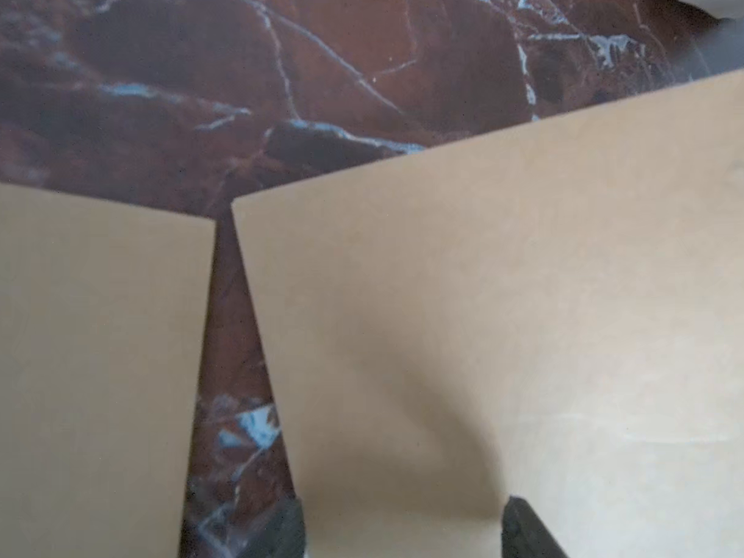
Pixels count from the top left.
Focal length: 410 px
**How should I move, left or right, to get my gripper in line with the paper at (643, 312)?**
right

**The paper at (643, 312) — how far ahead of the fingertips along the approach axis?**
16 millimeters

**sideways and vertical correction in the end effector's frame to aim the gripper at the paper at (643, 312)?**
right 53 millimeters and up 43 millimeters

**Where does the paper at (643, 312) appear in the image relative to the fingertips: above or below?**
above

